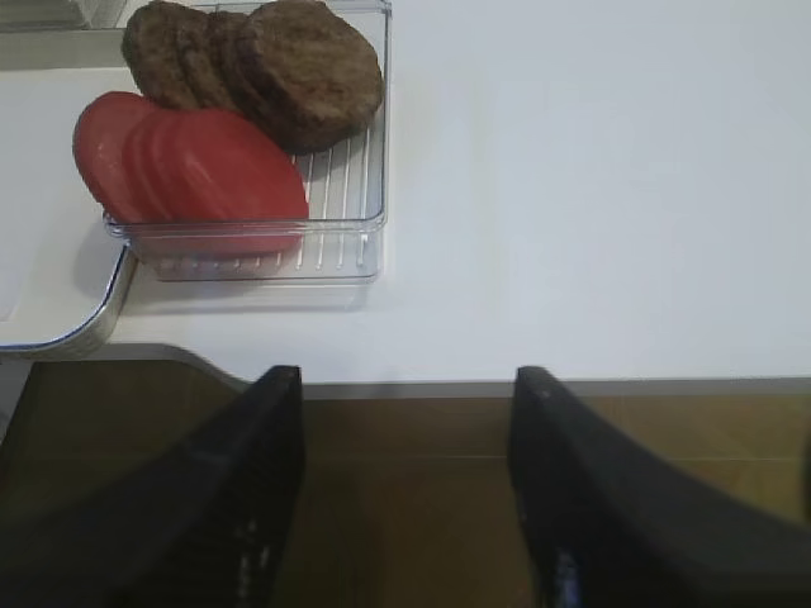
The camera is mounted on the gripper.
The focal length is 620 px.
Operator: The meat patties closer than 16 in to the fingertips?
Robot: Yes
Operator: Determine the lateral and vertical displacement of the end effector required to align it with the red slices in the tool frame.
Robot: Left: 4 in / up: 0 in
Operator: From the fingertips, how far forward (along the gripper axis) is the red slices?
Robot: About 8 in
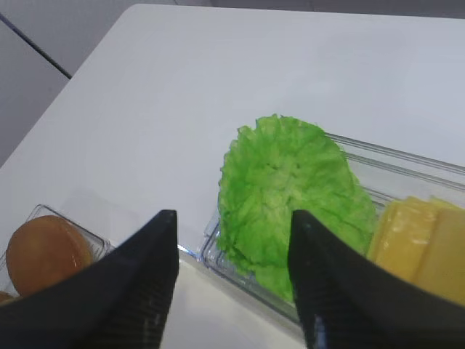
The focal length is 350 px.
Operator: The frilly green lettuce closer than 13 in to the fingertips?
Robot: Yes
